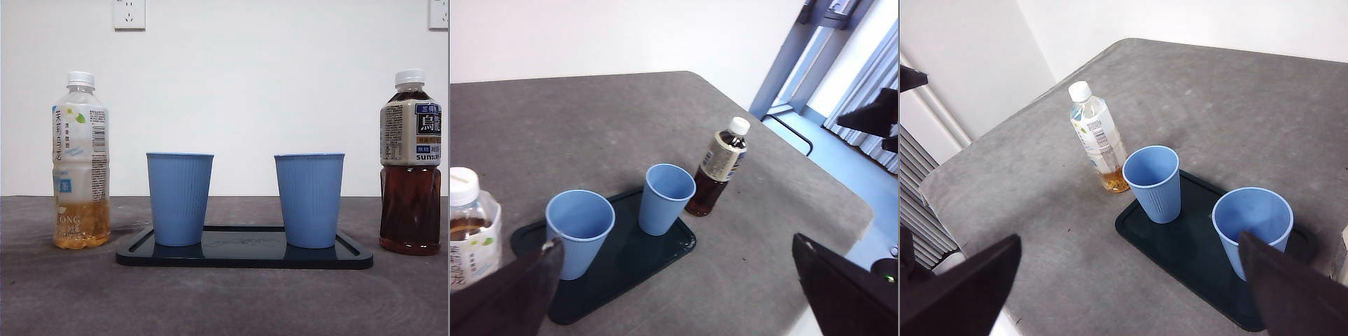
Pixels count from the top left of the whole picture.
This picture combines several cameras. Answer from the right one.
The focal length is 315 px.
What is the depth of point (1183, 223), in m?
0.490
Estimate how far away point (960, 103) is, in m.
1.355
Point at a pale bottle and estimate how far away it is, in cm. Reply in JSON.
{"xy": [1097, 140], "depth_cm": 48.6}
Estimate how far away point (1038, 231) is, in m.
0.566
